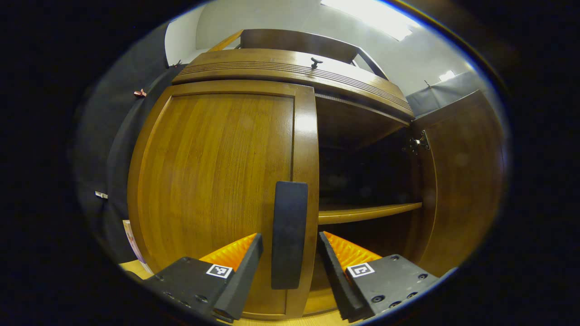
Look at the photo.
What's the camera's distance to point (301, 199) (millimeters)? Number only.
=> 130
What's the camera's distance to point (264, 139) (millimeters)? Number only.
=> 175
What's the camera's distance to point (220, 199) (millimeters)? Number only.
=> 149
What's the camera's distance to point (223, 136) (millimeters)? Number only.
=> 167
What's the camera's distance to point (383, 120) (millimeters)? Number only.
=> 274
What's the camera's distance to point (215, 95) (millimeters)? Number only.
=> 180
